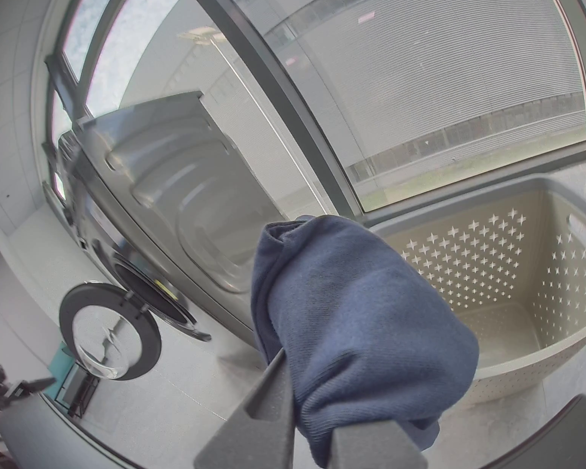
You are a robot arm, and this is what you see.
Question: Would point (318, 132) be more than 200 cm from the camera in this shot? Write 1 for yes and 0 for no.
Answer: 0

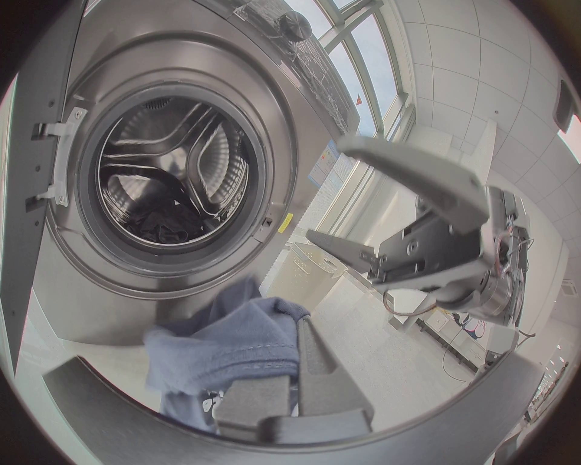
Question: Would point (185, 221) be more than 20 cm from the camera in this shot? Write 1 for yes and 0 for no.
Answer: 1

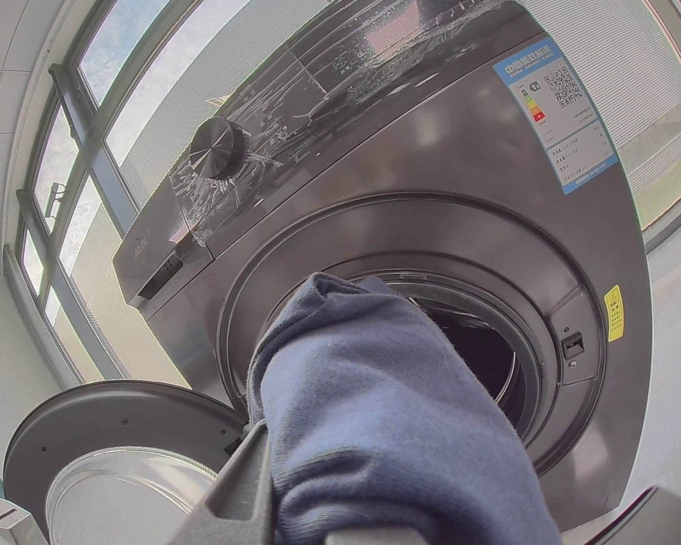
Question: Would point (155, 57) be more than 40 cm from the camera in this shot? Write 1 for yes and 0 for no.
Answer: 1

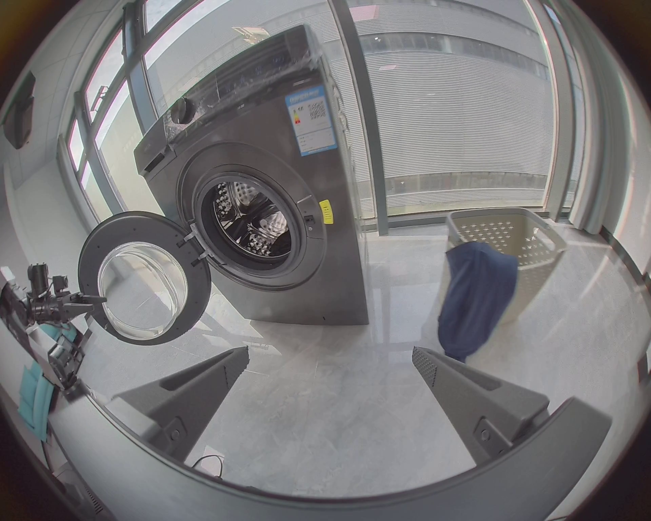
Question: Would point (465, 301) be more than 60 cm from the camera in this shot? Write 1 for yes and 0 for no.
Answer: 0

